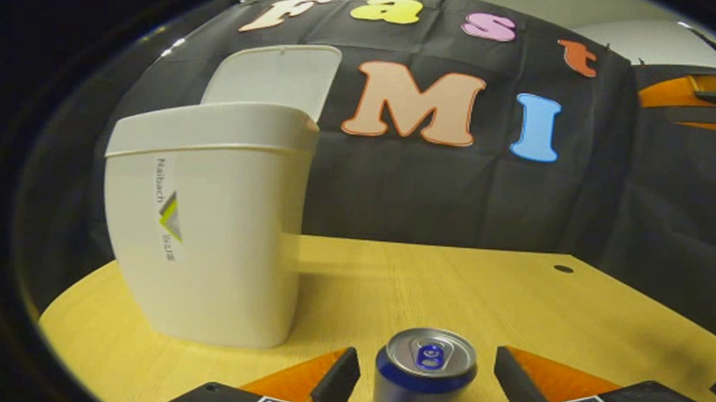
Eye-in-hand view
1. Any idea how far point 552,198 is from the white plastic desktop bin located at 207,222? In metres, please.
0.881 m or so.
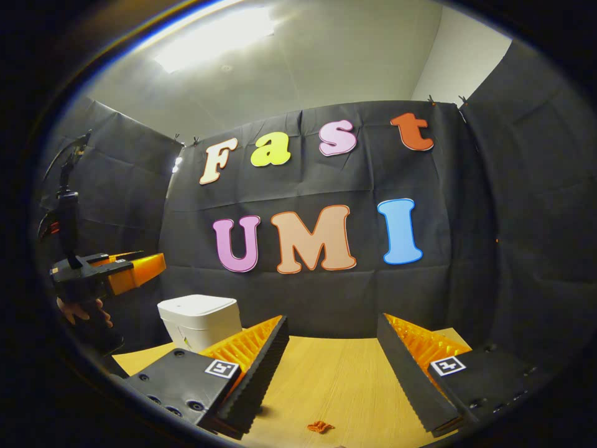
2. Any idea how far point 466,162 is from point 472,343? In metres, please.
0.993 m or so.
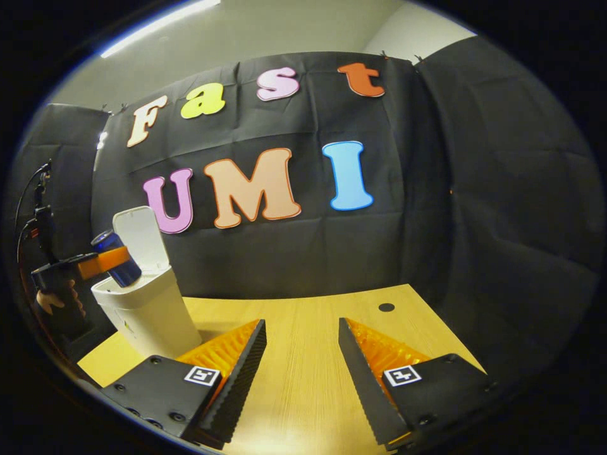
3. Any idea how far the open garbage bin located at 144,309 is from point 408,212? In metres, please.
0.892 m or so.
